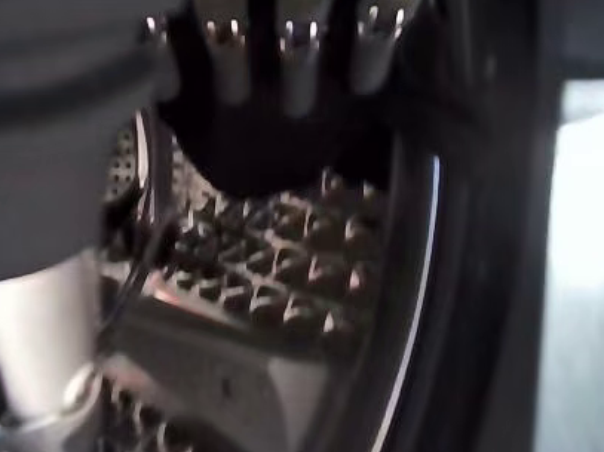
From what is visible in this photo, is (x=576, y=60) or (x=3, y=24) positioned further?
(x=576, y=60)

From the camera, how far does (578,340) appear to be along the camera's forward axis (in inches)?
6.69

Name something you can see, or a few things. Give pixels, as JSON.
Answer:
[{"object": "washing machine drum", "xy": [276, 279]}]

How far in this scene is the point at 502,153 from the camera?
166 millimetres

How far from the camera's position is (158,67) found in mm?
76

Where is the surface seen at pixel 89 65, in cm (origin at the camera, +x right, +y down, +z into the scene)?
(-2.7, -2.1, 5.7)

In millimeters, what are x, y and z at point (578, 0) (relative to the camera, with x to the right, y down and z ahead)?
(84, -70, 156)

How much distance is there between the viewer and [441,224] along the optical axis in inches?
7.02

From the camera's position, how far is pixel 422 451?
18.1 cm

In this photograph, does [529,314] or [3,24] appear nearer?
[3,24]

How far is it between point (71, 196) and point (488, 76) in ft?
0.464

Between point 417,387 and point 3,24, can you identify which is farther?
point 417,387

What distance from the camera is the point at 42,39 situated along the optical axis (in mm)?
50

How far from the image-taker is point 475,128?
16.7 centimetres

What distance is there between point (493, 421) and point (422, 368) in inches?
1.06

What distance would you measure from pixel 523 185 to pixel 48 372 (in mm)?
151

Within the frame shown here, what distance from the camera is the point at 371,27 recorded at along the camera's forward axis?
0.125 meters

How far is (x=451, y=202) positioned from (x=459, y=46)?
0.174ft
